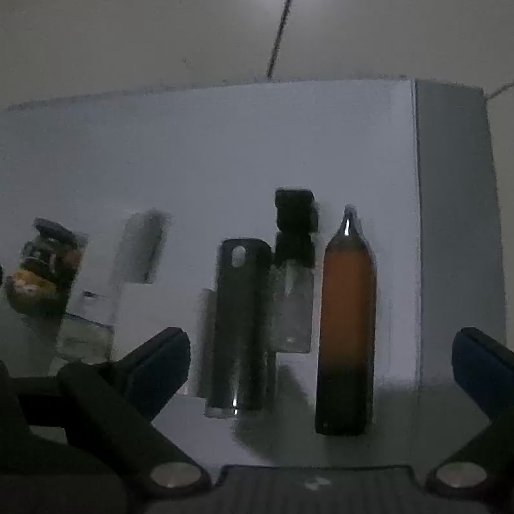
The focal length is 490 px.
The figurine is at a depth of 273 mm.
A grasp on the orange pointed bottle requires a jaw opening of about 29 mm.
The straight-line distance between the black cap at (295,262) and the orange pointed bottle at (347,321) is 47 mm.
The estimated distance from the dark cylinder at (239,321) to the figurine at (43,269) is 139 mm.
